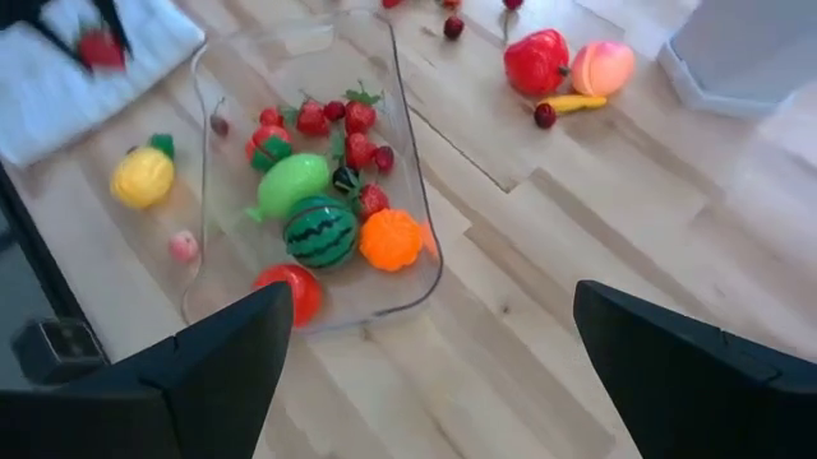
If the image is given a quarter turn clockwise, would the yellow fruit at (146,171) end up above or below the red berry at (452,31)? Above.
Turn the picture a quarter turn counterclockwise: would the red berry be above or below the yellow fruit at (146,171)? Above.
